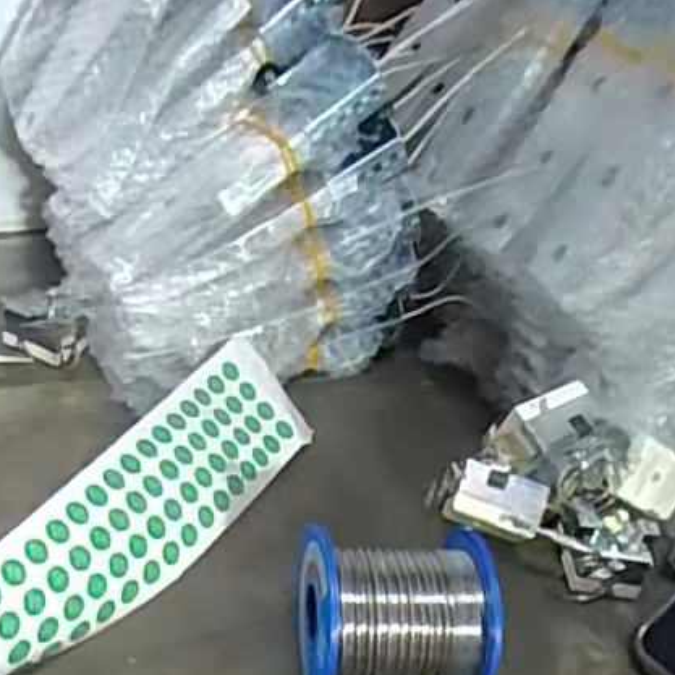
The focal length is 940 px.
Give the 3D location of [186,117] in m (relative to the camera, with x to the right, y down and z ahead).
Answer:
(-0.077, -0.111, 0.483)

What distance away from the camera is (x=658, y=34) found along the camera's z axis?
0.420 metres

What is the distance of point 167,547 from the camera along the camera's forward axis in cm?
36.9

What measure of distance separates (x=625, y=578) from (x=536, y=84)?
237mm

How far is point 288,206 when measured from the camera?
465mm

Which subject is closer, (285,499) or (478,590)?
(478,590)

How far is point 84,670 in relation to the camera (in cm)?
33.4

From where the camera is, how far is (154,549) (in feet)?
1.192

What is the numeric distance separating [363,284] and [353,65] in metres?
0.106

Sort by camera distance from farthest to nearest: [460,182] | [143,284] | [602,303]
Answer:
[460,182] → [143,284] → [602,303]

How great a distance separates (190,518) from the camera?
38.4 cm

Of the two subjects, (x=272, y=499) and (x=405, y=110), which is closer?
(x=272, y=499)

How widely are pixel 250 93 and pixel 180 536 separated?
0.780 feet

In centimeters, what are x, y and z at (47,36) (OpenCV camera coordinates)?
(-15.2, -15.7, 49.6)

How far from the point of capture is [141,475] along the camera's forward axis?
14.84 inches

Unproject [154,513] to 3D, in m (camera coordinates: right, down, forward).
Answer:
(-0.074, 0.071, 0.369)

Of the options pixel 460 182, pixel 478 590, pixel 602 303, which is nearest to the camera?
pixel 478 590

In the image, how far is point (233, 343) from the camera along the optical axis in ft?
1.535

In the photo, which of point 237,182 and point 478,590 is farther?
point 237,182

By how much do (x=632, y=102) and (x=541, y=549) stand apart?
19.5 cm

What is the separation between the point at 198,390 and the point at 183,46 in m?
0.169

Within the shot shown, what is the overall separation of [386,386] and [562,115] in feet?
0.537

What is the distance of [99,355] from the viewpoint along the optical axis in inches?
19.40
